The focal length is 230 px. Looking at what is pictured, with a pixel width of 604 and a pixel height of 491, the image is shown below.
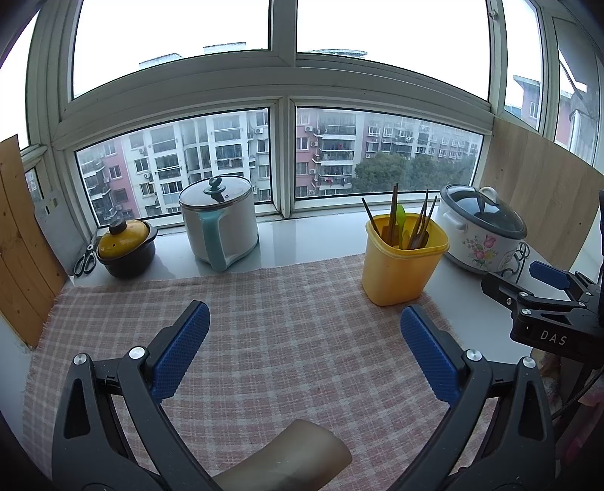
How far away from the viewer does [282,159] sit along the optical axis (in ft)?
1.905

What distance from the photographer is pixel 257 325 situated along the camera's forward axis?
0.374 meters

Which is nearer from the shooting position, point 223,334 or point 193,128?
point 223,334

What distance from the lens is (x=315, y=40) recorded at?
45.8 cm

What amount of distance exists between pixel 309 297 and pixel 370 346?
15.0 cm

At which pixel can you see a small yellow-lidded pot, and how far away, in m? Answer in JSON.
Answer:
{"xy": [126, 249], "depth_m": 0.405}

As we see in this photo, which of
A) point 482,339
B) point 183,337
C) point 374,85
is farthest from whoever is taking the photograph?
point 374,85

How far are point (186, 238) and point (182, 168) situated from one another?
199mm

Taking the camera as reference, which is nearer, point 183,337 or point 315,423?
point 183,337

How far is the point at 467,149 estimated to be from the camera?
74.8 centimetres

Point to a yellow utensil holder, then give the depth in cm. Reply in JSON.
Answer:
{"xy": [400, 266], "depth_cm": 33.9}

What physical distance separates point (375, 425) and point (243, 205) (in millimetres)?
454

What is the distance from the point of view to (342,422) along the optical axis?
0.238m

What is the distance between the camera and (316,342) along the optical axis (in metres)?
0.352

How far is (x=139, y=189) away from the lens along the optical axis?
56.4 cm

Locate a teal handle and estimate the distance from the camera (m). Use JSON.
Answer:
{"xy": [213, 223], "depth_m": 0.402}

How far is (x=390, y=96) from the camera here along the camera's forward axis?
51.9 centimetres

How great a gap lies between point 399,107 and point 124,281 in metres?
0.864

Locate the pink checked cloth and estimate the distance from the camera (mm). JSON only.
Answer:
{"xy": [264, 332], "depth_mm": 365}

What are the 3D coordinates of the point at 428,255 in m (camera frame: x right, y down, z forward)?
(0.198, 0.027, 0.329)

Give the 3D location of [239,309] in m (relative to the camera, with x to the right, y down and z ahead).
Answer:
(-0.116, 0.129, 0.399)
